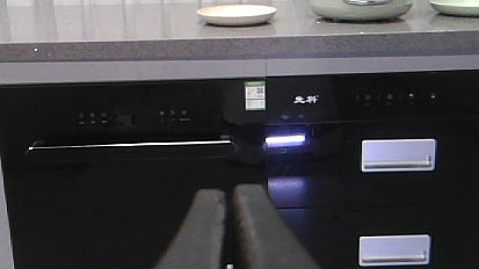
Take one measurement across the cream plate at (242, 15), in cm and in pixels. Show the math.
Actual size ≈ 17.3 cm
Opposite edges: (198, 15), (273, 15)
Size in pixels = 273 - 198 = 75 px
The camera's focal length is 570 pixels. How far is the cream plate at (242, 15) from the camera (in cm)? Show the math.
Depth = focal length * actual size / size in pixels = 570 * 17.3 / 75 = 131.5 cm
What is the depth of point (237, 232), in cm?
10.2
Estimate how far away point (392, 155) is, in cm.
127.8
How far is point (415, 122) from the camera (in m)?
1.258
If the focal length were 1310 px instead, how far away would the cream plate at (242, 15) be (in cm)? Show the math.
Depth = focal length * actual size / size in pixels = 1310 * 17.3 / 75 = 302.2 cm
